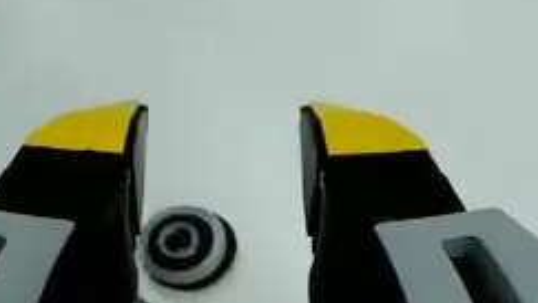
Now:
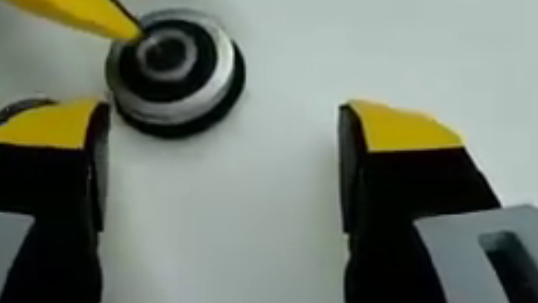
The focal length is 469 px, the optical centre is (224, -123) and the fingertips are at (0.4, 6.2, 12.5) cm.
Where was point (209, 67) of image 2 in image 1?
[209, 242]
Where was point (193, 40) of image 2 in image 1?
[195, 228]
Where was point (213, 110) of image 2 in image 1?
[218, 269]
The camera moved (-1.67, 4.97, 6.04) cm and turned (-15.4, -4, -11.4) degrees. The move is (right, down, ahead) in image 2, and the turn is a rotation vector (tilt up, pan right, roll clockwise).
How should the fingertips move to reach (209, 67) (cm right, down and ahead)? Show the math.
In image 1: (209, 242)
Lens distortion: too large to triangulate
Depth ≈ 13.3 cm
Right of the camera ≈ -0.5 cm
Down from the camera ≈ 5.7 cm
Offset = (right, down, depth) − fingertips = (-0.5, 5.7, 13.3) − (0.4, 6.2, 12.5) = (-0.9, -0.5, 0.8) cm
Is that point where the fingertips would close? maybe
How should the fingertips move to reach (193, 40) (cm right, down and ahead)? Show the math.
In image 1: (195, 228)
Lens distortion: too large to triangulate
Depth ≈ 14.1 cm
Right of the camera ≈ -1.0 cm
Down from the camera ≈ 5.1 cm
Offset = (right, down, depth) − fingertips = (-1.0, 5.1, 14.1) − (0.4, 6.2, 12.5) = (-1.4, -1.1, 1.6) cm
Is that point where the fingertips would close? no
